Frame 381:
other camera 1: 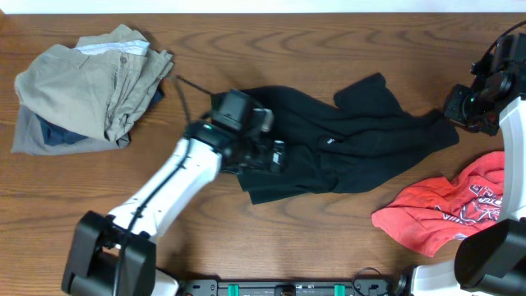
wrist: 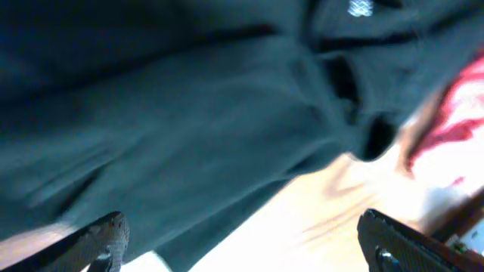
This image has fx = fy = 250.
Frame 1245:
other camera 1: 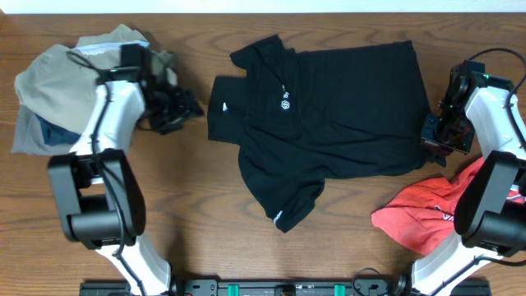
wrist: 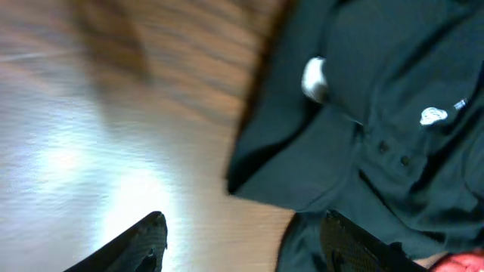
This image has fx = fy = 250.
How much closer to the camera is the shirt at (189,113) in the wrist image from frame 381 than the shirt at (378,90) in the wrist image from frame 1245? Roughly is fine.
36mm.

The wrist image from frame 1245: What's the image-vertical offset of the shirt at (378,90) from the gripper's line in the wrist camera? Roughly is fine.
Up 16mm.

